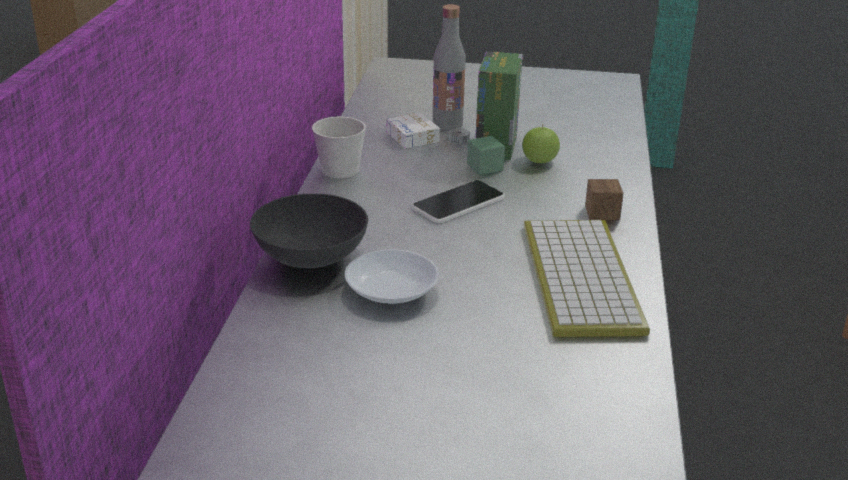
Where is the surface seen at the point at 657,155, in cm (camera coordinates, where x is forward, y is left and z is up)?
(336.4, -78.2, 28.3)

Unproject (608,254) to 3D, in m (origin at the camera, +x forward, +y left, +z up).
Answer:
(1.494, -0.275, -0.022)

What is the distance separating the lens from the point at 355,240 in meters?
1.447

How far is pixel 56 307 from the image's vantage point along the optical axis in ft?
3.374

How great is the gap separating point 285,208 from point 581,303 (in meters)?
0.483

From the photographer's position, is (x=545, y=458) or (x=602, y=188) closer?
(x=545, y=458)

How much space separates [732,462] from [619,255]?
860mm

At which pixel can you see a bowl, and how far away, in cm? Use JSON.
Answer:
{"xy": [309, 229], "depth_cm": 155.6}

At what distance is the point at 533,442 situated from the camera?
3.791 ft

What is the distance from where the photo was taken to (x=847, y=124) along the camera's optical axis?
373.8 cm

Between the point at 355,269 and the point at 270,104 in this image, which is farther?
the point at 270,104

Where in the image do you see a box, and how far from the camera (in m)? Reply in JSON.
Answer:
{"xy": [412, 130], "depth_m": 1.848}

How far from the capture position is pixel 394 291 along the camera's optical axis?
1421 mm

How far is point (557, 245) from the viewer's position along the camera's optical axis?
4.970ft

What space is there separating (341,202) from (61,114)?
59.9cm

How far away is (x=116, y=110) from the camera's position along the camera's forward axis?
3.704ft

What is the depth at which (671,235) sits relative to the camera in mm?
2986

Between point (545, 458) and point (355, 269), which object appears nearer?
point (545, 458)

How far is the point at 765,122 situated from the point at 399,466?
3.009 metres
